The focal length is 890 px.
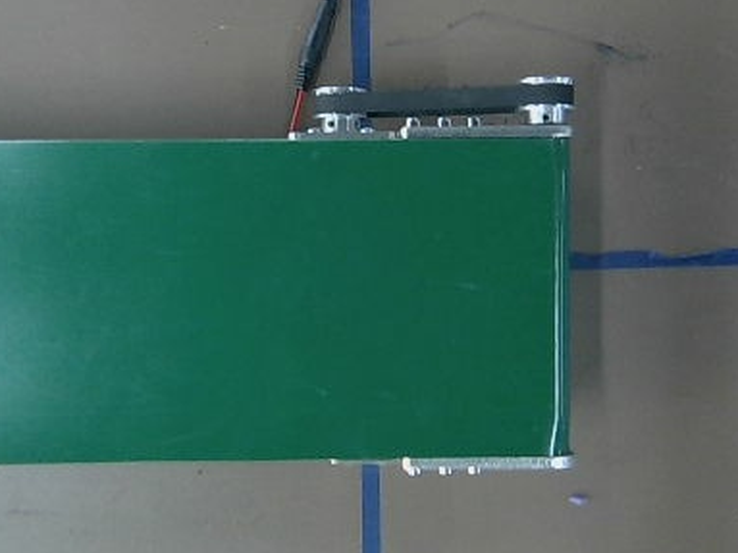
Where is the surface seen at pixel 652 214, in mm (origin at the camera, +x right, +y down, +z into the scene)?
(153, -34, 492)

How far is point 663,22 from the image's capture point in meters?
0.49

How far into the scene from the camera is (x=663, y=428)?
19.63 inches

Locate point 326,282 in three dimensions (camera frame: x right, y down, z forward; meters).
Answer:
(-0.020, 0.003, 0.411)

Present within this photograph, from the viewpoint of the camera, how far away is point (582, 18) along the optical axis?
48.3cm

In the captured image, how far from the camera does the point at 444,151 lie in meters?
0.41

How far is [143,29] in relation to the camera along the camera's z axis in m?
0.47

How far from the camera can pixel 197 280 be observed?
16.01 inches

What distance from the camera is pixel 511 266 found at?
41.8cm

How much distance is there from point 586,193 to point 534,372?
0.12 m

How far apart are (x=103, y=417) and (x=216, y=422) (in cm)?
5.2

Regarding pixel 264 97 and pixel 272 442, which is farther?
pixel 264 97

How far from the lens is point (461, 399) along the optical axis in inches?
16.41

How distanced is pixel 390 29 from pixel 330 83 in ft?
0.14

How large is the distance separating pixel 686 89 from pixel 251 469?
0.31m

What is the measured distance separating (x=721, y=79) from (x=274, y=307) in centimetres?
27.6

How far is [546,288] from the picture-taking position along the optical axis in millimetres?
420

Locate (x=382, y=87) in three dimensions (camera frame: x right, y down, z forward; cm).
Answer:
(0.7, -10.1, 47.6)

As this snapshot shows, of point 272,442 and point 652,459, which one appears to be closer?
point 272,442

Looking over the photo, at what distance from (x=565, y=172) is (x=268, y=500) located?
233 millimetres

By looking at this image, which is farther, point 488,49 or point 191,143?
point 488,49
